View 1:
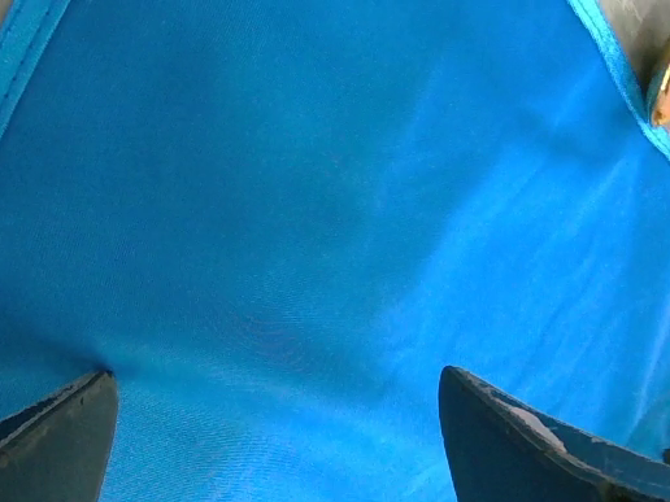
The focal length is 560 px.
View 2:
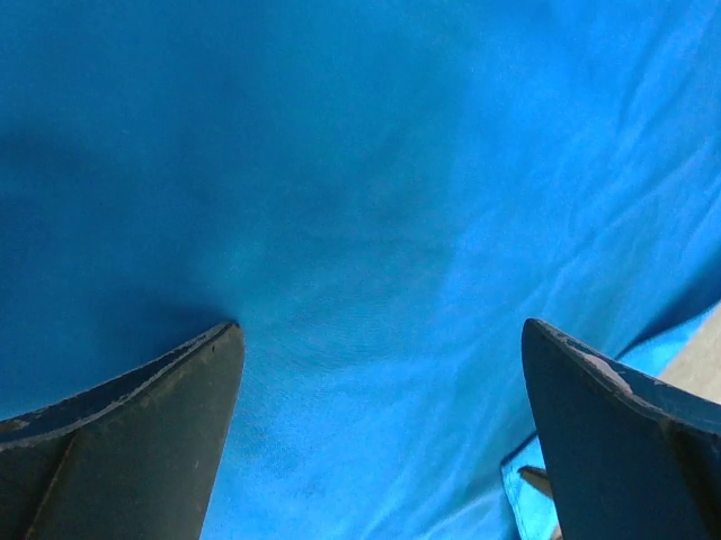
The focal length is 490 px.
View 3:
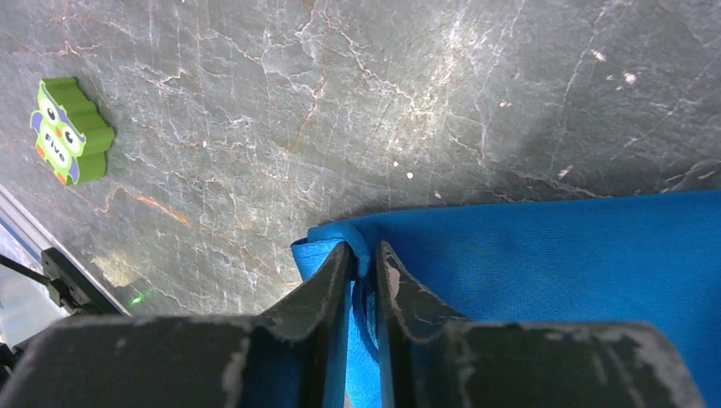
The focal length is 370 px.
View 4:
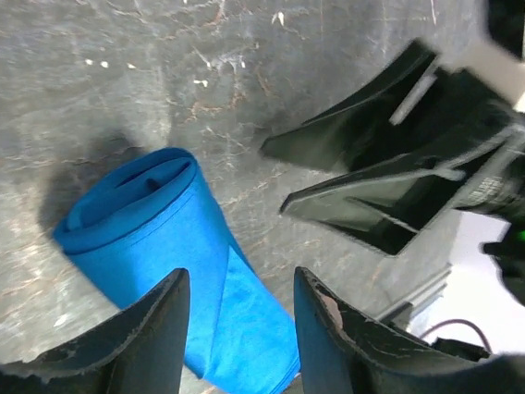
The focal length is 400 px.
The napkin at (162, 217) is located 5.6 cm from the end effector's fingertips.
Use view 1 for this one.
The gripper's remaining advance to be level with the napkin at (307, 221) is 4.6 cm.
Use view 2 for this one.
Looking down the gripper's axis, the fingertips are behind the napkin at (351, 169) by 4.1 cm.
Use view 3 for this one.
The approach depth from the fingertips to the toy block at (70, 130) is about 10.6 cm.
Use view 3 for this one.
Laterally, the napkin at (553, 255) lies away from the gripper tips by 6.5 cm to the right.
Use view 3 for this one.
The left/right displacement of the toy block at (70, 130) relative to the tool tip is 18.7 cm to the left.
